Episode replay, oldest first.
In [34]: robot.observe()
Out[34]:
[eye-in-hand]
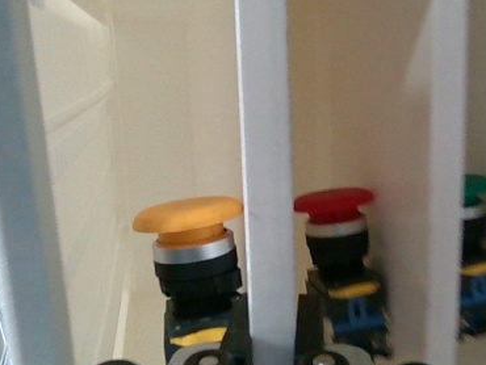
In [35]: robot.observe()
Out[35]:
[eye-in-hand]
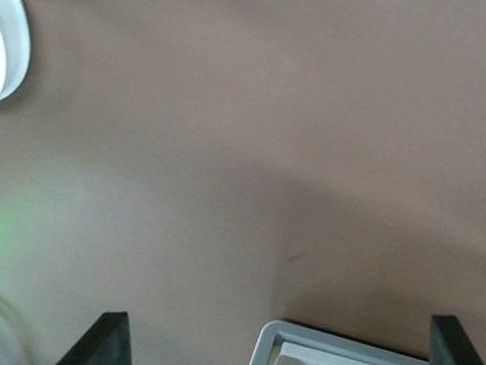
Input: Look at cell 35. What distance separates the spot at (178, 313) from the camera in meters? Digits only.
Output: 0.510
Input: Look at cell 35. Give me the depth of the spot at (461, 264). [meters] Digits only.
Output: 0.353
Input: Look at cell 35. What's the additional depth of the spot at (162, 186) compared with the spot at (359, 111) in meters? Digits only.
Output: 0.103
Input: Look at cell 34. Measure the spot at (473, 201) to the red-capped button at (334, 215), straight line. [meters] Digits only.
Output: 0.074
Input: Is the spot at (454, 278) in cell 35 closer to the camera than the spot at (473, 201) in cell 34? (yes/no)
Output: No
